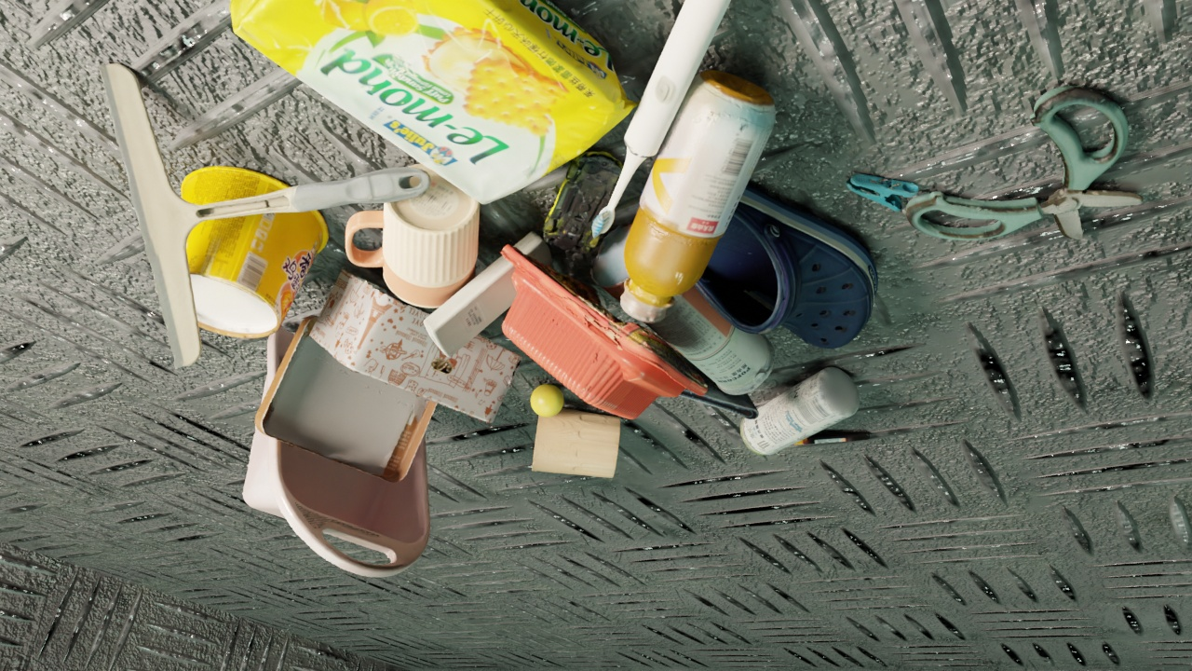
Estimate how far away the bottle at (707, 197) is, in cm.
63.0
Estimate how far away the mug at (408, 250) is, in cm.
74.3
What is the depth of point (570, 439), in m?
1.061
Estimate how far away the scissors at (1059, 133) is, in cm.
64.1
